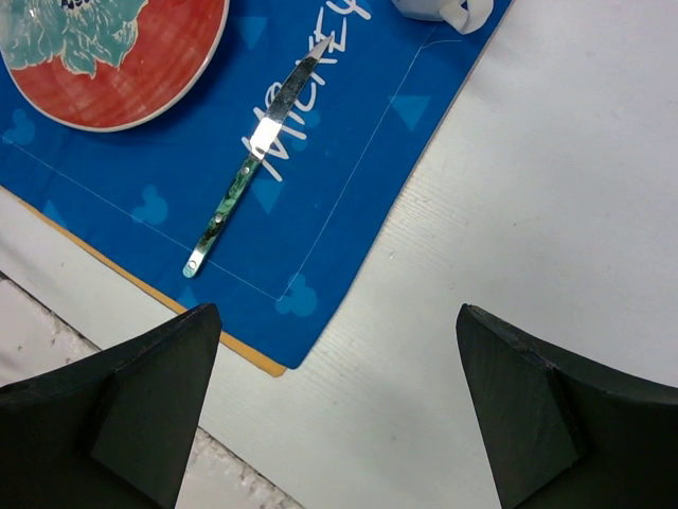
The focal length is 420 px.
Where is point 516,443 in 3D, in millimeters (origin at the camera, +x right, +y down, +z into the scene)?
(43, 45, 97)

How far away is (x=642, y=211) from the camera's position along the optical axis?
307 millimetres

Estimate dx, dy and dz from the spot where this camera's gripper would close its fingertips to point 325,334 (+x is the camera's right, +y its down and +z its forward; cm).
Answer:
(-0.8, 4.6, 19.3)

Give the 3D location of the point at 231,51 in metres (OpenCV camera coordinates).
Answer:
(-0.089, -0.173, 0.356)

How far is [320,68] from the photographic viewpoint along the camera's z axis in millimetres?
345

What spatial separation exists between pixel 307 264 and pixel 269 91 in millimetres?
149

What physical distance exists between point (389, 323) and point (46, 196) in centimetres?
33.3

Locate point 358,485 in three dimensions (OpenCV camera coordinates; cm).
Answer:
(1.9, 18.9, 33.7)

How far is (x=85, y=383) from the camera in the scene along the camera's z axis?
7.7 centimetres

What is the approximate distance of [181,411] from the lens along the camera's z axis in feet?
0.378

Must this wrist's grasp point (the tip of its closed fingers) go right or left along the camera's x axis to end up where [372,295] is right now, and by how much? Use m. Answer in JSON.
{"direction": "right", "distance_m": 0.030}

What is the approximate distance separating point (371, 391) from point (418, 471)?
0.238 ft

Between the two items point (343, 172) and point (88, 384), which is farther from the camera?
point (343, 172)

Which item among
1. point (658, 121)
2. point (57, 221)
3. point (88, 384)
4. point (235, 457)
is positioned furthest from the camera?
point (57, 221)

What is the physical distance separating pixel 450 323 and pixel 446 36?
0.228 meters

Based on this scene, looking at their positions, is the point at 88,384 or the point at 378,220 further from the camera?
the point at 378,220

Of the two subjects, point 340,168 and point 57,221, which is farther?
point 57,221

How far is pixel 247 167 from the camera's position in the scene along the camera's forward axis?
34.9 cm

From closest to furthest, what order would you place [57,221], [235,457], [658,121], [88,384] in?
1. [88,384]
2. [658,121]
3. [235,457]
4. [57,221]

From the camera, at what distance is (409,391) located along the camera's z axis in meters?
0.331

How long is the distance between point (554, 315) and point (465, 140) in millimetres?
151

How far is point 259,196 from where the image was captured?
0.352m

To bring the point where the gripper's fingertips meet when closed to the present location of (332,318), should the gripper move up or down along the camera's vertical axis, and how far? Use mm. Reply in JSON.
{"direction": "down", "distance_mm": 33}

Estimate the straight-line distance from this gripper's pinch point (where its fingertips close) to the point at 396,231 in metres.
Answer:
0.196

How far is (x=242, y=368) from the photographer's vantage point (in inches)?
13.89

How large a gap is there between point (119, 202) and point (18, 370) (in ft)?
0.614

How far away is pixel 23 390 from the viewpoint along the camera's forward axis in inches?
2.83
